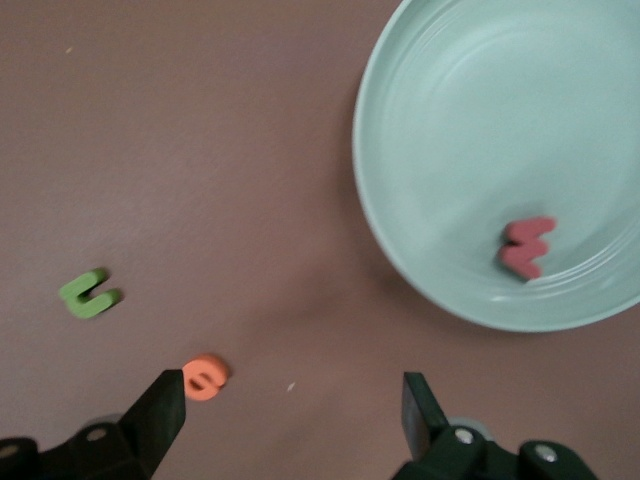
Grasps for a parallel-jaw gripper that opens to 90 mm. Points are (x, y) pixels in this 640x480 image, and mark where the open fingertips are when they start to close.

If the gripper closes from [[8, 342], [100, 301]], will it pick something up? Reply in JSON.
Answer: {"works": false, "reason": "finger_hits_object"}

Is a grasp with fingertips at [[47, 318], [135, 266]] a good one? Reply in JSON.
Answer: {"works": true}

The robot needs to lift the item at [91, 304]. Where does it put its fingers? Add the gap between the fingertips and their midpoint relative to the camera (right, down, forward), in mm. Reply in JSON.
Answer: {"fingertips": [[58, 311], [125, 275]], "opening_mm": 46, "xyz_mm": [-134, 30, 223]}

